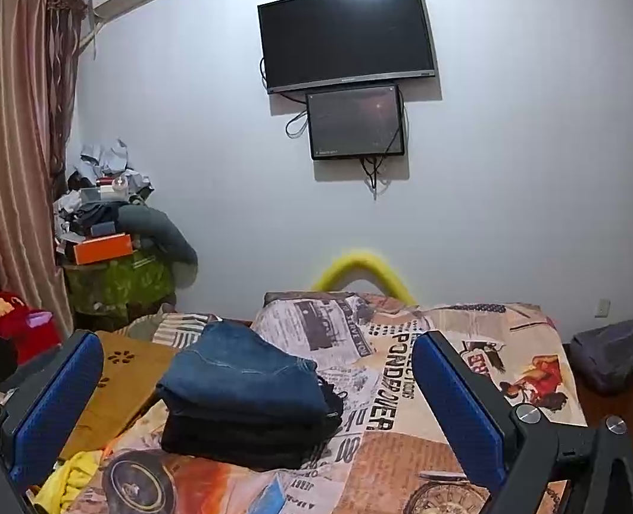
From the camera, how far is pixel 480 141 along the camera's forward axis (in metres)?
1.371

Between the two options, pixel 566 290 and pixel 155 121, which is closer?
pixel 566 290

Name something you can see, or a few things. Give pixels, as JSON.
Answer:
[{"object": "dark bag", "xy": [614, 353]}]

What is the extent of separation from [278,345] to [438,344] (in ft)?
2.307

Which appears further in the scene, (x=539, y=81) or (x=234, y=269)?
(x=234, y=269)

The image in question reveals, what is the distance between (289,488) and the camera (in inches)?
17.16

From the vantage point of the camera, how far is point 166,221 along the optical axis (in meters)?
1.697

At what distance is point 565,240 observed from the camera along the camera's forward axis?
137.5cm

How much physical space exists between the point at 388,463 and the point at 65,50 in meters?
2.449

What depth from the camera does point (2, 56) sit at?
114.5 centimetres

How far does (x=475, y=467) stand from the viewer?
8.4cm

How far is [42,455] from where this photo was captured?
65 millimetres

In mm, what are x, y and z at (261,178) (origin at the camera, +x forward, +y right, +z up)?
(1670, -254, 367)

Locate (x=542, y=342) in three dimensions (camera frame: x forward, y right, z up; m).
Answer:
(0.744, 0.549, -0.209)

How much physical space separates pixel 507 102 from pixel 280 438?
1.469 m

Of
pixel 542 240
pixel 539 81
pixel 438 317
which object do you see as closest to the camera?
pixel 438 317

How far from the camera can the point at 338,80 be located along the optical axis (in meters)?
1.383

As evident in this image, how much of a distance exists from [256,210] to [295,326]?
3.232 feet
